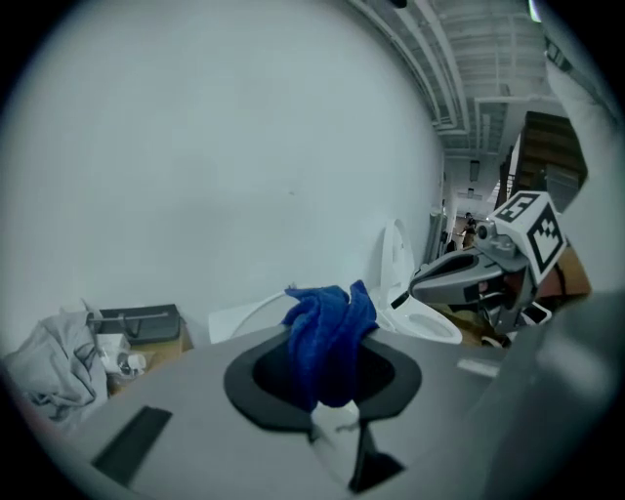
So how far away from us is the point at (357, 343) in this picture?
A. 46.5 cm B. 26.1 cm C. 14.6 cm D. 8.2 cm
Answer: D. 8.2 cm
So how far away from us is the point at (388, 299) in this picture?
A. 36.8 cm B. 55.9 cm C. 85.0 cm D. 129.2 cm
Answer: C. 85.0 cm
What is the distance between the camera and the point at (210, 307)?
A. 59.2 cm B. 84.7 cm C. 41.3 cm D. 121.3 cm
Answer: C. 41.3 cm
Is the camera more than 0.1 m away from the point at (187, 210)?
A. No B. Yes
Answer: B. Yes
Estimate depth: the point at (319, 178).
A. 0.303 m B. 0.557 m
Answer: B. 0.557 m
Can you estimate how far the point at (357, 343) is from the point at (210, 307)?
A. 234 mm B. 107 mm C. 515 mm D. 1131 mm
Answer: C. 515 mm
